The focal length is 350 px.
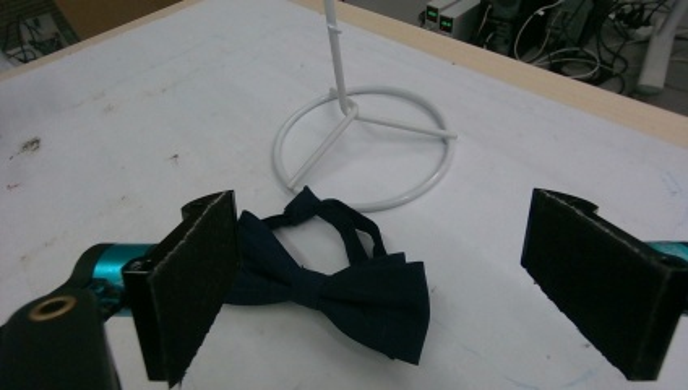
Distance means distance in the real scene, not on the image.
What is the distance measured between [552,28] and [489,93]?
1.42 m

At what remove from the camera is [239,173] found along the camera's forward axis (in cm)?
26.8

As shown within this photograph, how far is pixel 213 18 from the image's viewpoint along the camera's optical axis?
1.554 feet

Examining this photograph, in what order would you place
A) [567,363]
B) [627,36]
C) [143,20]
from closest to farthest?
1. [567,363]
2. [143,20]
3. [627,36]

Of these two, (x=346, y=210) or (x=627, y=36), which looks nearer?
(x=346, y=210)

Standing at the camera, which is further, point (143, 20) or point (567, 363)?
point (143, 20)

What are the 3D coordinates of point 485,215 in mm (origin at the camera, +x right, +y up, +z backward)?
(88, -13, -219)

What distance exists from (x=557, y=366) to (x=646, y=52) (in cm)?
170.3

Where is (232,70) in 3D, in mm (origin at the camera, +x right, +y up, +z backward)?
(-117, 131, -372)

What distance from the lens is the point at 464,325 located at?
0.18 m

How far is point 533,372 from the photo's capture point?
0.16 metres

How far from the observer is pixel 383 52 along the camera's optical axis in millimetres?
355

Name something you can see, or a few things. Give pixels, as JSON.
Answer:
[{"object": "dark navy bow tie", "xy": [339, 285]}]

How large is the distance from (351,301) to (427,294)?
0.119ft

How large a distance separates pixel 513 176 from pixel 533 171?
1.4 cm

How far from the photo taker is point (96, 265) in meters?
0.07

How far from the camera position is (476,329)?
0.576 feet

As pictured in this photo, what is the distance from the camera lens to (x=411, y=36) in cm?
38.1
